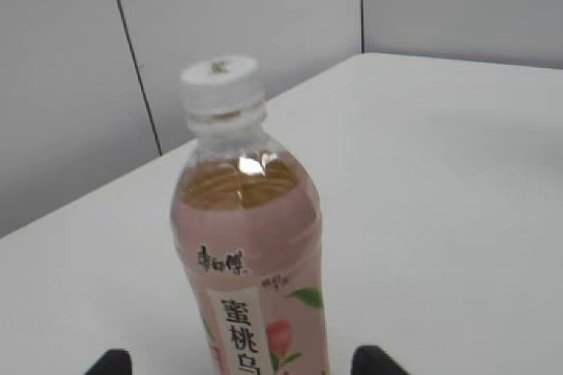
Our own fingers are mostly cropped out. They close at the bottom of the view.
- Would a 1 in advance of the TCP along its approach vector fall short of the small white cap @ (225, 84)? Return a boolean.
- true
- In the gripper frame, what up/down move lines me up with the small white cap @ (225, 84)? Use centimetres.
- up by 6 cm
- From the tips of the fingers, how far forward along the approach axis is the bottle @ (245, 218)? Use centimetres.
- 7 cm
